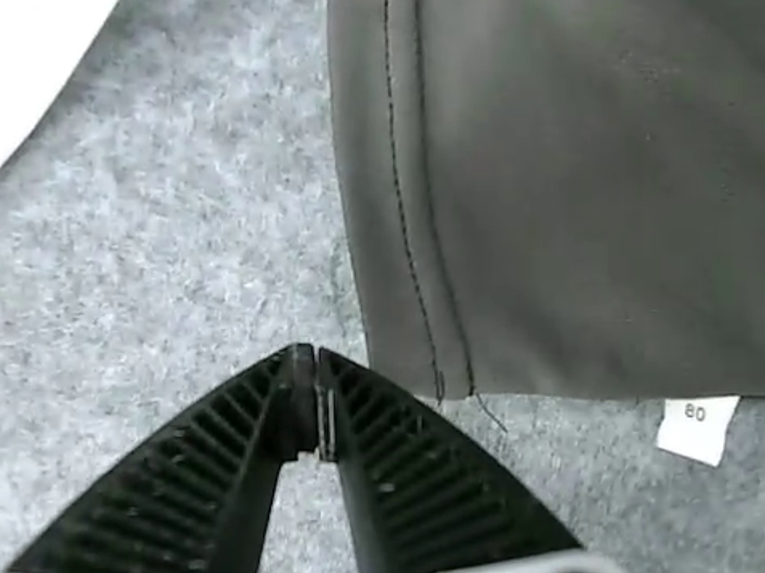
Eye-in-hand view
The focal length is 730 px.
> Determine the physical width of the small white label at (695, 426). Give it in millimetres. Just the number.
15
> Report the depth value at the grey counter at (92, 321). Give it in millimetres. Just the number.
164
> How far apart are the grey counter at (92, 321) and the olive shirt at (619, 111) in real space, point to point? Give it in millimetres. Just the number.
123
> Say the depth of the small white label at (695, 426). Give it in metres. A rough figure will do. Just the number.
0.17
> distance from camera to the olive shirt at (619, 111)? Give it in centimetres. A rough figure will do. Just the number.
15
